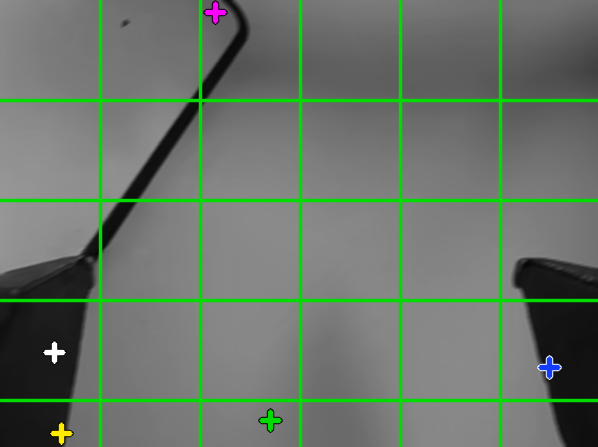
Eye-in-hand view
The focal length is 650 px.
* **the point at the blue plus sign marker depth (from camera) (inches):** 3.8
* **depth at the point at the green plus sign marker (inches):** 6.4
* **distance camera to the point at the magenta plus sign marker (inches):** 9.3
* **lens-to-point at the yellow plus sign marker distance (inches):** 3.4
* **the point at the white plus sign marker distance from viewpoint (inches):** 3.2
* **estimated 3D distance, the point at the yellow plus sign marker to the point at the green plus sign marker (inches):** 3.3
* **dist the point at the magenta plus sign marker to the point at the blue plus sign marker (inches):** 7.3
